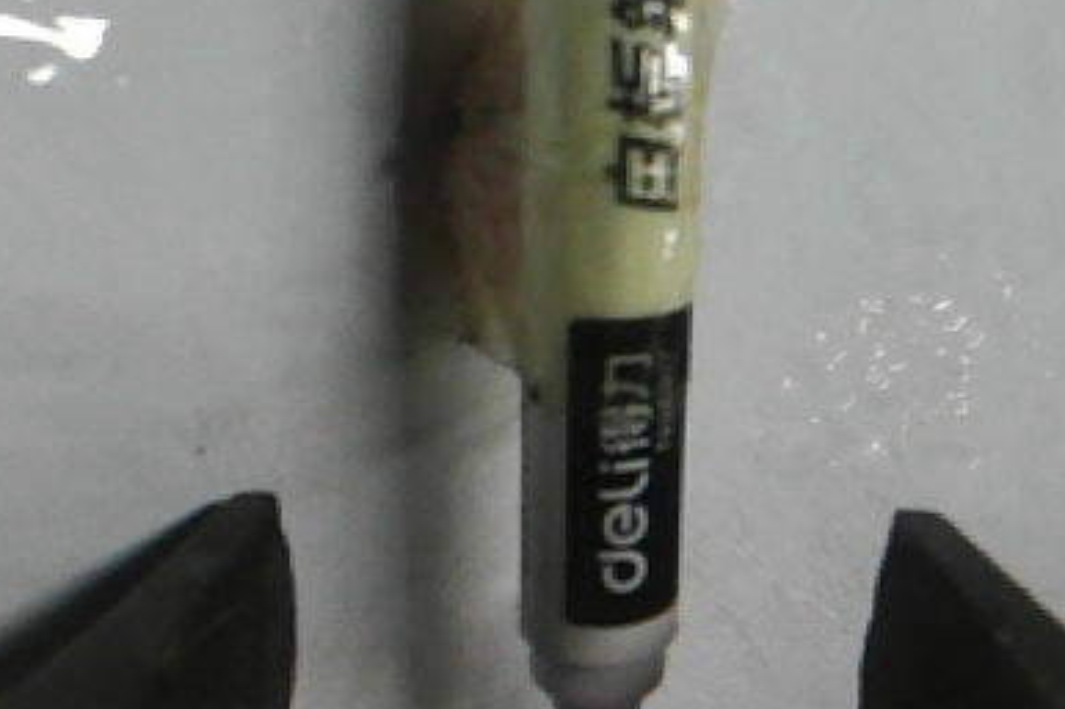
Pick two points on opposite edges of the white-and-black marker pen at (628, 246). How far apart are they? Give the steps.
Actual size ≈ 1.5 cm
Opposite edges: (525, 243), (696, 248)
Size in the image = √((696 - 525)² + (248 - 243)²) = 171 px
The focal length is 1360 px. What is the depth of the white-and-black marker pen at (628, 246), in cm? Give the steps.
Depth = focal length × actual size / size in the image = 1360 × 1.5 / 171 = 11.9 cm
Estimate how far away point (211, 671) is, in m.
0.09
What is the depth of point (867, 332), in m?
0.17
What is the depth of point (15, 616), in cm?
11.2
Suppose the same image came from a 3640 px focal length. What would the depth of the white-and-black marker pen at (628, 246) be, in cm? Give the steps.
Depth = focal length × actual size / size in the image = 3640 × 1.5 / 171 = 31.9 cm
